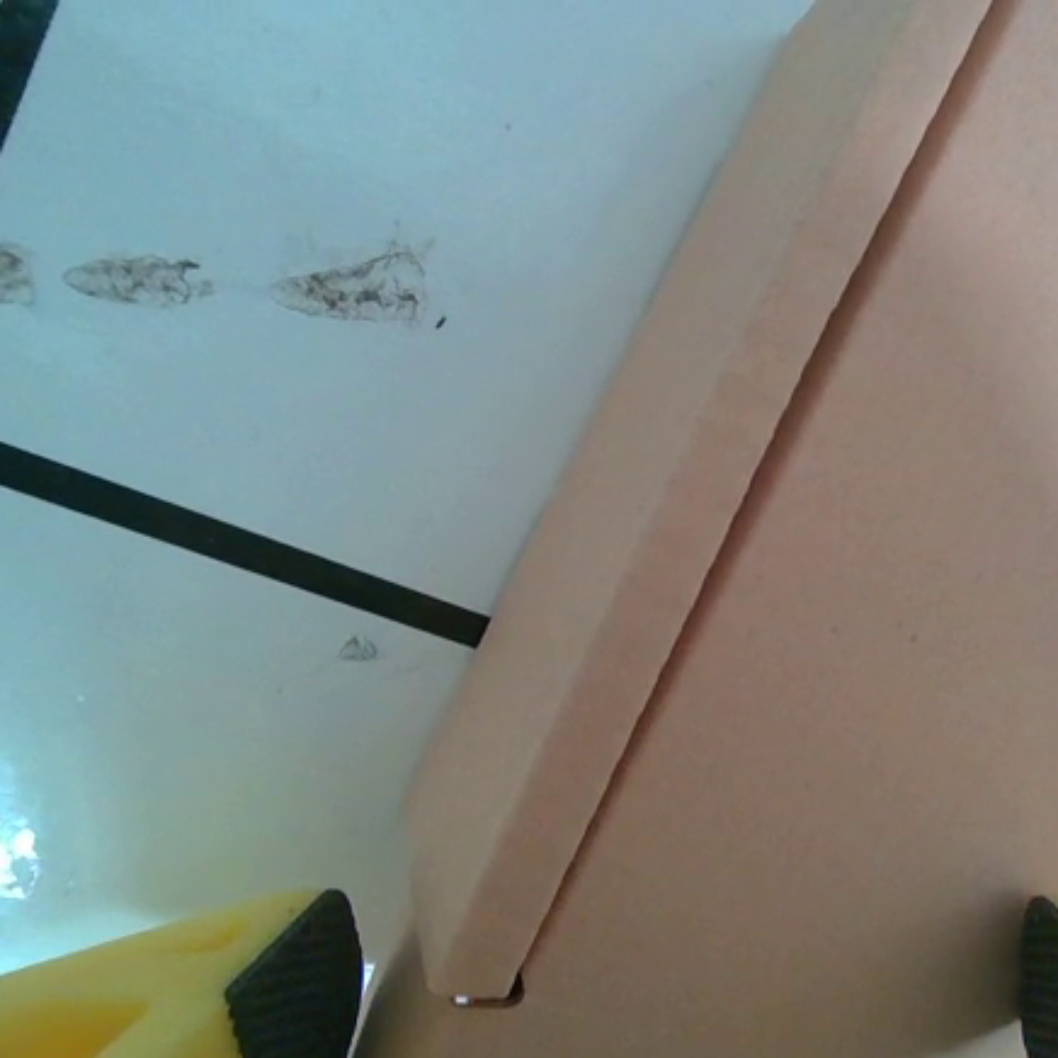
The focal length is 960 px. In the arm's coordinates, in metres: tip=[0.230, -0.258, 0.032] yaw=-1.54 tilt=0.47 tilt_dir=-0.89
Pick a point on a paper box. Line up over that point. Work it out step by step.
Paper box: at (991, 607)
Going straight down, the gripper lands at: (684, 937)
Error right in the image: about 0.024 m
Error up in the image: about 0.033 m
Image right, in the arm's axes = (cos(yaw), sin(yaw)) = (cos(-1.54), sin(-1.54)) = (0.031, -1.000)
Image up, in the arm's axes = (-sin(yaw), cos(yaw)) = (1.000, 0.031)
Move = error right * image right + error up * image up = 0.024 * (0.031, -1.000) + 0.033 * (1.000, 0.031) = (0.034, -0.023) m
New position = tip + move = (0.230, -0.258) + (0.034, -0.023) = (0.264, -0.281) m
Distance to move = sqrt(0.034^2 + (-0.023)^2) = 0.041 m
Lined up before moving (within 0.02 m)? 0.041 >= 0.02, so no
